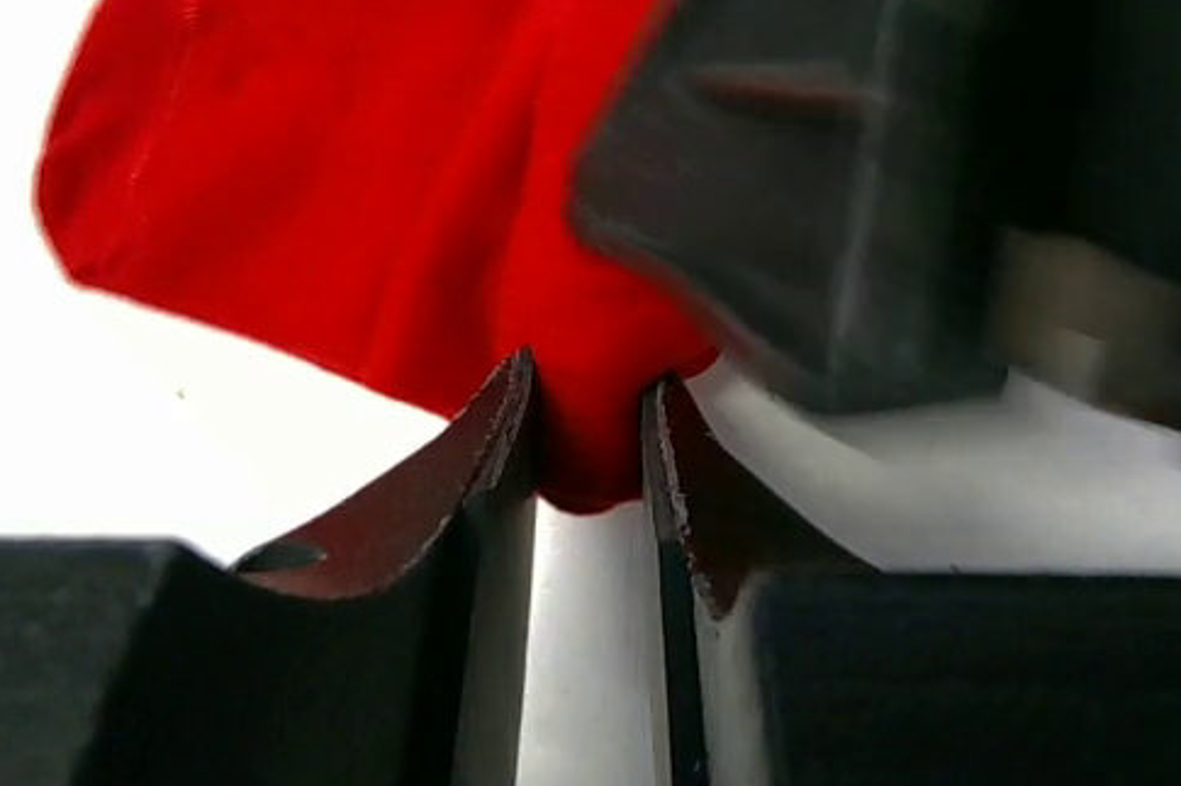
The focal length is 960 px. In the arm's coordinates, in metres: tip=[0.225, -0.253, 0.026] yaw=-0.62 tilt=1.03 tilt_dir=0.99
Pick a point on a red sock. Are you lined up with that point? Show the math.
Red sock: at (322, 120)
Going straight down, the gripper lands at: (605, 387)
Gap right in the image ~ -0.053 m
Gap up in the image ~ 0.048 m
Image right, in the arm's axes = (cos(yaw), sin(yaw)) = (cos(-0.62), sin(-0.62)) = (0.814, -0.581)
Image up, in the arm's axes = (-sin(yaw), cos(yaw)) = (0.581, 0.814)
Move = gap right * image right + gap up * image up = -0.053 * (0.814, -0.581) + 0.048 * (0.581, 0.814) = (-0.015, 0.070) m
New position = tip + move = (0.225, -0.253) + (-0.015, 0.070) = (0.210, -0.183) m
Length of the move = sqrt((-0.015)**2 + 0.070**2) = 0.072 m
Lined up (within 0.02 m)? 0.072 >= 0.02, so no
